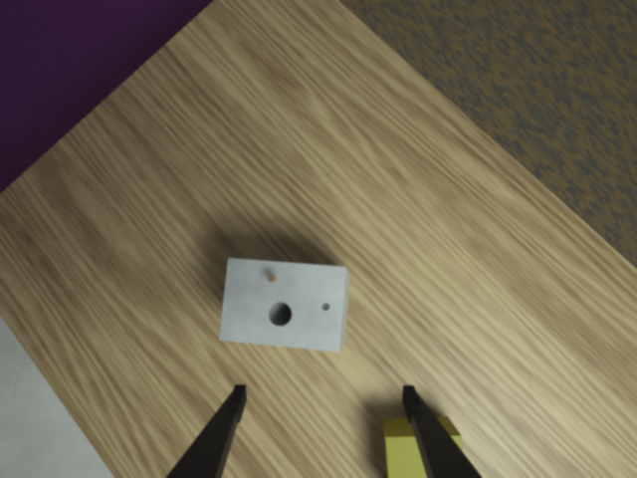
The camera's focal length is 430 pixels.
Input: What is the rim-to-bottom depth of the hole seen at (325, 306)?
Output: 5 millimetres
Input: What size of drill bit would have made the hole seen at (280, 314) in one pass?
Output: 17 millimetres
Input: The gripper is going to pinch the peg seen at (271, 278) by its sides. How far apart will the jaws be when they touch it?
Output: 5 millimetres
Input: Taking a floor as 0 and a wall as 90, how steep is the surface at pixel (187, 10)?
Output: 90°
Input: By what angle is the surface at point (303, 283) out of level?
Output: 0°
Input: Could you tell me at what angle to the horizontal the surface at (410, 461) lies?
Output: 0°
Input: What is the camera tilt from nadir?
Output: 11°
